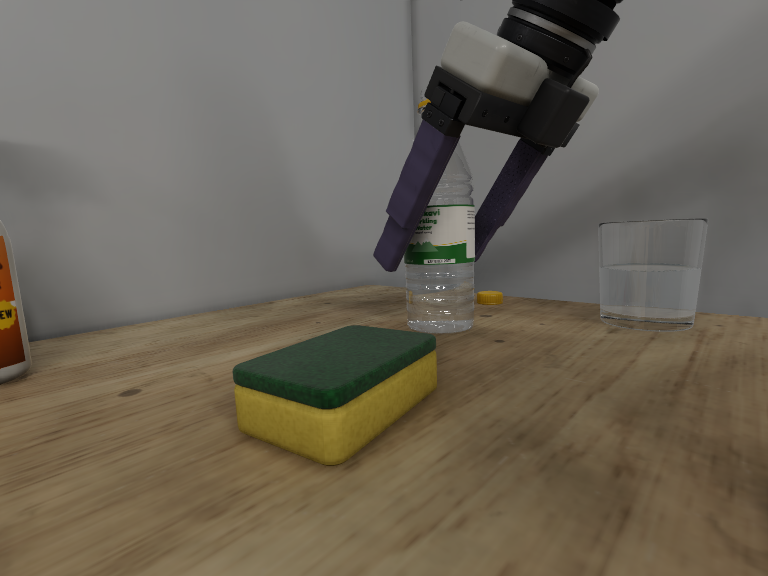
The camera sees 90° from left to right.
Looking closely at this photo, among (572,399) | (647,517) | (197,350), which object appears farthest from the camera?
(197,350)

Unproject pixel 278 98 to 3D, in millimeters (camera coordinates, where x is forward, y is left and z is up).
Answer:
(561, 154, 276)

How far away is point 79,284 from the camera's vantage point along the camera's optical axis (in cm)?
40.8

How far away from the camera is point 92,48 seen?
403 millimetres

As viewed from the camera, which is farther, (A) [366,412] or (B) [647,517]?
(A) [366,412]

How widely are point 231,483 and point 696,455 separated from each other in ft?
0.587

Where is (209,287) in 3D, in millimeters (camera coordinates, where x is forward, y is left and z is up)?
(507, 230, 1)

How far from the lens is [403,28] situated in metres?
0.743

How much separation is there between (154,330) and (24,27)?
0.311 metres

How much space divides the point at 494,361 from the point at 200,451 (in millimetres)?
186

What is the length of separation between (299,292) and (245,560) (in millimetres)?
514

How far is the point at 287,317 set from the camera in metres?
0.444

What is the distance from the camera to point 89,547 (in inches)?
4.58

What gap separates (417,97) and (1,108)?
24.69 inches

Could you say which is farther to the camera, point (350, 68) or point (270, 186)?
point (350, 68)

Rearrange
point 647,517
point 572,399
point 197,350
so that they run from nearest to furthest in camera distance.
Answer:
point 647,517, point 572,399, point 197,350

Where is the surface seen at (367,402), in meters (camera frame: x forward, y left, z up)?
(0.163, 0.007, -0.048)

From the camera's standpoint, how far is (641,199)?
536 mm

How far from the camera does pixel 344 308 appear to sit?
0.485 m

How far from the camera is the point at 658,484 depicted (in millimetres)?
134

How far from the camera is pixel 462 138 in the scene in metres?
0.713

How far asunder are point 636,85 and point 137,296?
0.695 metres

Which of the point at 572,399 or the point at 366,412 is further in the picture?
the point at 572,399
